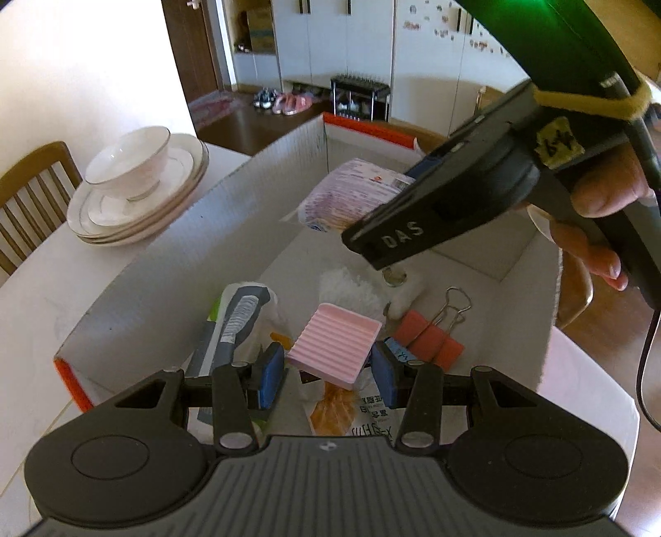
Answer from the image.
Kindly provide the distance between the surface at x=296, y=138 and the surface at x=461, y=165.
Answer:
7.1 inches
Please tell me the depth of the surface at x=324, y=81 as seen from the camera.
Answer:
76.5 inches
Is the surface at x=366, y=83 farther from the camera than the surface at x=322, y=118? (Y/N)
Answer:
Y
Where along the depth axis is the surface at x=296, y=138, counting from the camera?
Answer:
9.3 inches
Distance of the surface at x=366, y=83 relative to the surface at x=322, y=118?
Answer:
70.4 inches
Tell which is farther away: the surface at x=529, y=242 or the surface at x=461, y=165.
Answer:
the surface at x=529, y=242
